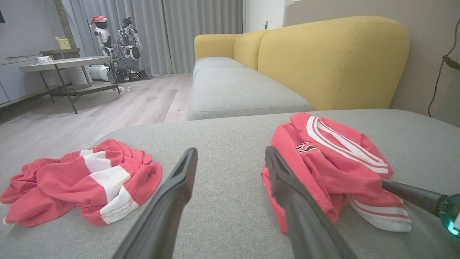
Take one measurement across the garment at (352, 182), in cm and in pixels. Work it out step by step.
True span ~ 24.2 cm
Edges: (297, 113), (390, 230)
Apparent span = sqrt((390 - 297)**2 + (230 - 113)**2) = 149 px
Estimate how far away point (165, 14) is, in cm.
310.5
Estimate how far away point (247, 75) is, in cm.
123.2
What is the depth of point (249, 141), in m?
0.393
